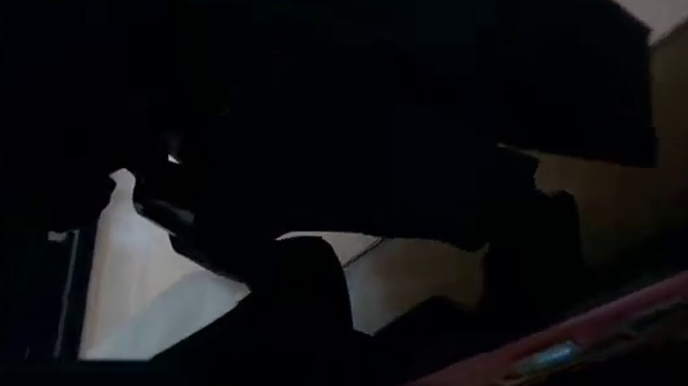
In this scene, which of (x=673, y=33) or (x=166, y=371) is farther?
(x=673, y=33)

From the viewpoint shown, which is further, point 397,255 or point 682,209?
point 397,255

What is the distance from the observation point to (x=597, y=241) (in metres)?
0.115

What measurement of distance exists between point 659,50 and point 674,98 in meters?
0.016

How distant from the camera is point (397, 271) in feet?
0.556

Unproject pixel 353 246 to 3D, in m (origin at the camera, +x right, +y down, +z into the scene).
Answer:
(0.005, 0.025, 0.193)

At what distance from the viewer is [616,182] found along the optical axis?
11.5 centimetres

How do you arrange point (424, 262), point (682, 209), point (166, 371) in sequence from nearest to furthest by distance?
point (166, 371)
point (682, 209)
point (424, 262)

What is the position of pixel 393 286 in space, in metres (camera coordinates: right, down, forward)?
(0.020, 0.038, 0.169)

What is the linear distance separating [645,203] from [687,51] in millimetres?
43

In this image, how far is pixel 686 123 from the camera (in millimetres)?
106

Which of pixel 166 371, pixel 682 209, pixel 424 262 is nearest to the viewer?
pixel 166 371

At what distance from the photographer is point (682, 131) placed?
106mm

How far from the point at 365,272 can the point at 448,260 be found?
0.144 feet

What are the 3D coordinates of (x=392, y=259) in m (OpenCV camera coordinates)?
(0.020, 0.028, 0.173)

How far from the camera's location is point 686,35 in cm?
11.1

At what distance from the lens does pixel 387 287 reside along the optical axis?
0.562 feet

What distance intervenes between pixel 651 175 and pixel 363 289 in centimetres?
11.4

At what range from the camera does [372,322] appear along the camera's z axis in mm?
172

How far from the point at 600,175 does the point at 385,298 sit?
9.1 cm

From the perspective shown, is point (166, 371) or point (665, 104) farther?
point (665, 104)

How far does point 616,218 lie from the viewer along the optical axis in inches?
4.45
